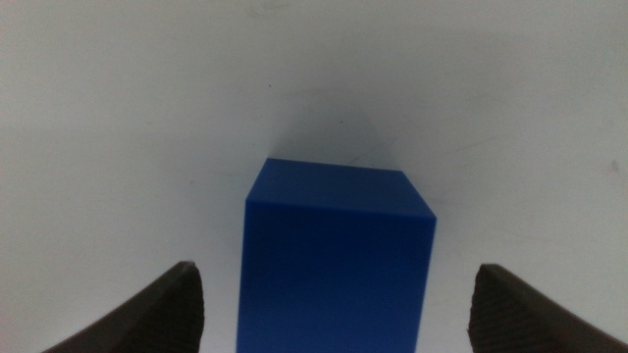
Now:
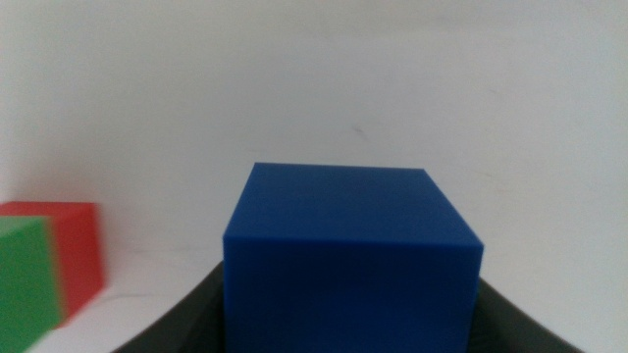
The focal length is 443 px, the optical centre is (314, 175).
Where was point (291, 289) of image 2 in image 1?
moved
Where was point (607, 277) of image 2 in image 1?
out of view
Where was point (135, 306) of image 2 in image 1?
out of view
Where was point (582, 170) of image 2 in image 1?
out of view
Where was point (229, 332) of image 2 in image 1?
on the gripper
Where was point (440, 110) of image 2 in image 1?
hidden
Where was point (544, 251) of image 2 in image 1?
out of view
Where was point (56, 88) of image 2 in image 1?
out of view
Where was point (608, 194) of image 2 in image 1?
out of view
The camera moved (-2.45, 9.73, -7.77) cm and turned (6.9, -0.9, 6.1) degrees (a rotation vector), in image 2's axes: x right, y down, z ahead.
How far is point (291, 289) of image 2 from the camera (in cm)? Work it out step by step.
Same point in image 1: it moved, so can't triangulate
Depth by eye ~ 9.4 cm
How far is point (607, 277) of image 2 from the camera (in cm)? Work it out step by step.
Same point in image 1: out of view, so can't triangulate
Depth by eye ~ 25.8 cm
